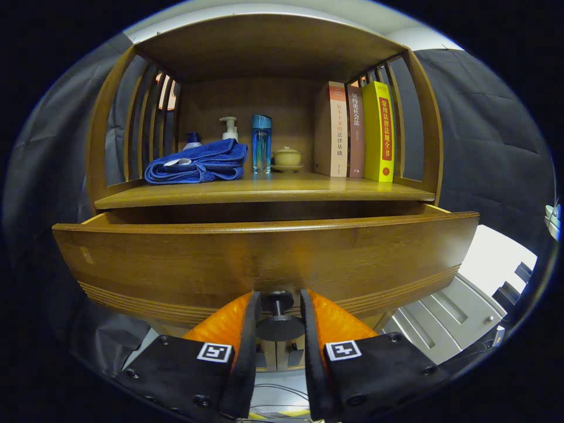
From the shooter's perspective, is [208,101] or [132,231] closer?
[132,231]

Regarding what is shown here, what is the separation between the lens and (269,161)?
20.43 inches

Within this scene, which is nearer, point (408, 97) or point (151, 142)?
point (151, 142)

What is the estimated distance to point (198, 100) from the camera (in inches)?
18.09

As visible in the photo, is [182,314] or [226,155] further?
[226,155]

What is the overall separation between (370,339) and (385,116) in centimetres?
44.2

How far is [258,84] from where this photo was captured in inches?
18.59

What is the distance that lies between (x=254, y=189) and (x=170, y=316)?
18.7 centimetres

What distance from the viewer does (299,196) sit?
0.222 metres

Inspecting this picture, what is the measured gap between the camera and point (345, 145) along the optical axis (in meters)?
0.397

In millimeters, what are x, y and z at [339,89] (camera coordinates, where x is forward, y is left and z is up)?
(355, -140, 336)

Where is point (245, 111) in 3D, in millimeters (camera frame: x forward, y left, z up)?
(496, 107, 343)

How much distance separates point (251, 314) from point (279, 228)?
0.215 ft

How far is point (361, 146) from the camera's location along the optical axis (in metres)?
0.403

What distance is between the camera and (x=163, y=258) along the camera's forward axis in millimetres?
120

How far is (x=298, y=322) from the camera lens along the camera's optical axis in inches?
3.99

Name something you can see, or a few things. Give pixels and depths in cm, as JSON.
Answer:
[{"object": "yellow book", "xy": [379, 132], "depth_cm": 34.1}, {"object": "white pump bottle", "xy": [229, 128], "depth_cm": 48.2}, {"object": "tall blue bottle", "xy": [260, 143], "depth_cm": 48.8}, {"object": "wooden drawer", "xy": [260, 258], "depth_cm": 12.8}, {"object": "small blue-capped bottle", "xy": [192, 140], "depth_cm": 46.8}, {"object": "bench", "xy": [272, 189], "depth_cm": 23.1}]

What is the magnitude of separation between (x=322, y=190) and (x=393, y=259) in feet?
0.416
